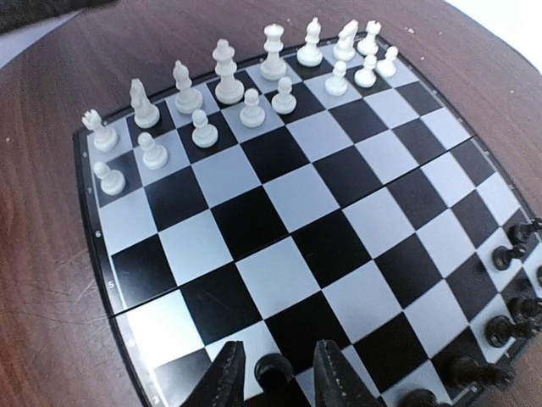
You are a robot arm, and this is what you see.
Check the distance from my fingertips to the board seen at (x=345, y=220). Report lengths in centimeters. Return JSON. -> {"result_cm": 8.1}
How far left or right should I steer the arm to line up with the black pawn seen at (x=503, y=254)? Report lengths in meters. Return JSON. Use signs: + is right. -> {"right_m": 0.137}
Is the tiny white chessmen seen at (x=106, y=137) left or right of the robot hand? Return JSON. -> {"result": "left"}
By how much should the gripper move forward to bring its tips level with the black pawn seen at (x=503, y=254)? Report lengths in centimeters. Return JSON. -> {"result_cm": 4.9}
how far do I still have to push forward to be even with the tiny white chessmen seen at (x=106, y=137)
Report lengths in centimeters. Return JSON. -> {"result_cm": 10.4}
